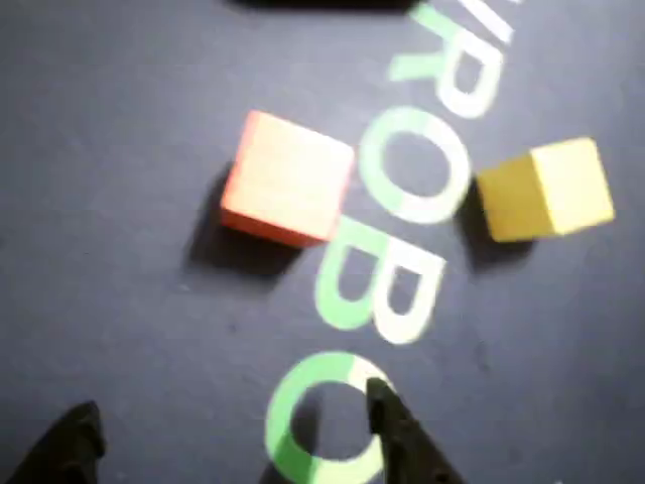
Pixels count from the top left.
Q1. The yellow cube at x=546, y=188 closer than 7 cm to the lens?
A1. no

Q2. Could you estimate how far point x=306, y=425 is from the camera in cm?
A2. Its depth is about 11.9 cm.

Q3. How far does point x=295, y=341 lie from the point of view of this shot in cm?
A3. I'd say 11.8 cm.

Q4. what depth is point x=236, y=136 at
[cm]
A4. 11.5 cm.

Q5. From the camera, how far is point x=46, y=308 in cm?
A5. Estimated at 9.6 cm.

